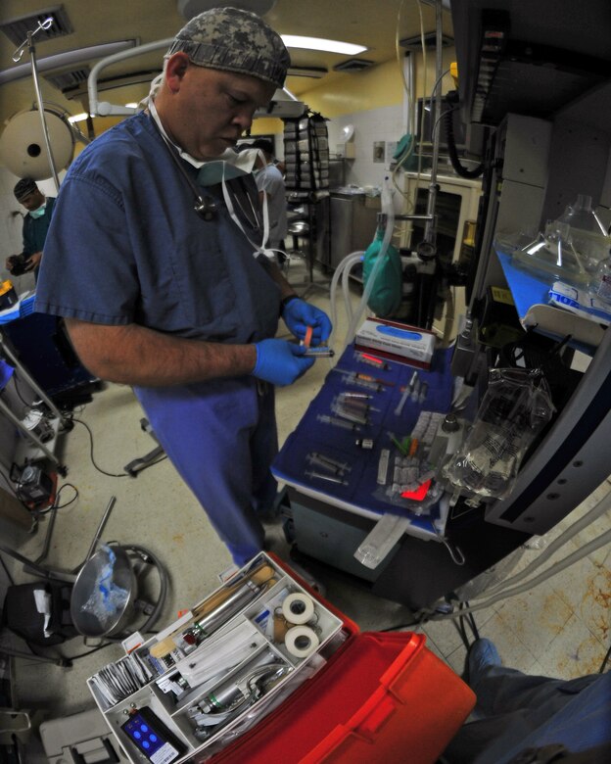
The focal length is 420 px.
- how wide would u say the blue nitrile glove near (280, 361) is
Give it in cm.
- Around 10.3 cm across.
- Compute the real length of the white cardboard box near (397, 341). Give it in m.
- 0.243 m or so.
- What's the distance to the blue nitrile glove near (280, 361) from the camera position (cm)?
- 97.1 cm, roughly.
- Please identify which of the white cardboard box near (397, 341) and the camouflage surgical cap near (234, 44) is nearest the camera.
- The camouflage surgical cap is nearer.
